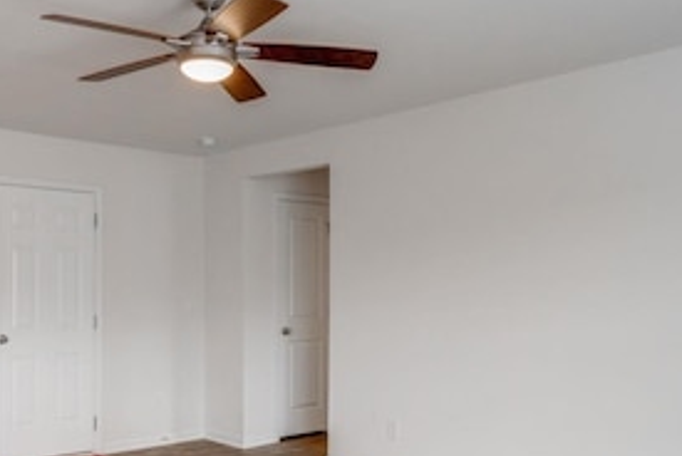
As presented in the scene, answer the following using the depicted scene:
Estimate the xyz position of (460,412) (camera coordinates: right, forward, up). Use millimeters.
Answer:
(684, 4391, -1101)

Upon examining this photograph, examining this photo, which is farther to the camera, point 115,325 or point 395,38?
point 115,325

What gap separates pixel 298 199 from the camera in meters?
6.20

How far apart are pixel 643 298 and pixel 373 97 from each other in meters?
1.81

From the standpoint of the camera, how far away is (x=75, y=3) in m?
2.90

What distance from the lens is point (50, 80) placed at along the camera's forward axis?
3886 millimetres

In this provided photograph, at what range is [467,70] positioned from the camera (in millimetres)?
4006

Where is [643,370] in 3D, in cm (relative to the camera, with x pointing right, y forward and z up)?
(144, 376, -71)

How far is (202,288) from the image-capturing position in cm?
609

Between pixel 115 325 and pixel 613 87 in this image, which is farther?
pixel 115 325

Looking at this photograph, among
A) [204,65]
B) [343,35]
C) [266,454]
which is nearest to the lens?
[204,65]

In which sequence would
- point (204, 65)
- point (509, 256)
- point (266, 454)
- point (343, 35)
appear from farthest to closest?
point (266, 454), point (509, 256), point (343, 35), point (204, 65)

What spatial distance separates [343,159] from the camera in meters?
5.14

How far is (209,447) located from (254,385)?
24.2 inches

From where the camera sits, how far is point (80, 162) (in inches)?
212

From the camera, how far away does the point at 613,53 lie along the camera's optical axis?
382cm

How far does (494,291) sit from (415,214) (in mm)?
725

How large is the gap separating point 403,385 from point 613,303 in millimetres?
1389

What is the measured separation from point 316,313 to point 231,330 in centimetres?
82

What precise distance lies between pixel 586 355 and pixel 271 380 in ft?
8.99

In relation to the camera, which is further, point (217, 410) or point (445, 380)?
point (217, 410)

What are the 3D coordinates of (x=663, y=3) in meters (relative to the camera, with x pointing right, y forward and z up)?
(1.24, 3.25, 0.87)

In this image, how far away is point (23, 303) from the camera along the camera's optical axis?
502 cm
